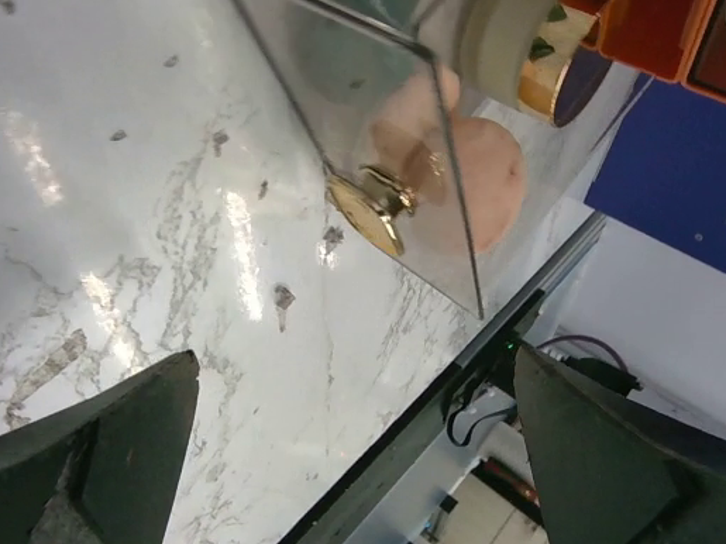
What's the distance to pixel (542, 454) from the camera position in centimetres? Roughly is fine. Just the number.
12
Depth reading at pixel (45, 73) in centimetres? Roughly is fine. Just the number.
12
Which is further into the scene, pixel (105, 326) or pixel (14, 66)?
pixel (105, 326)
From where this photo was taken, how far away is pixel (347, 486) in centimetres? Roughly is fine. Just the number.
48
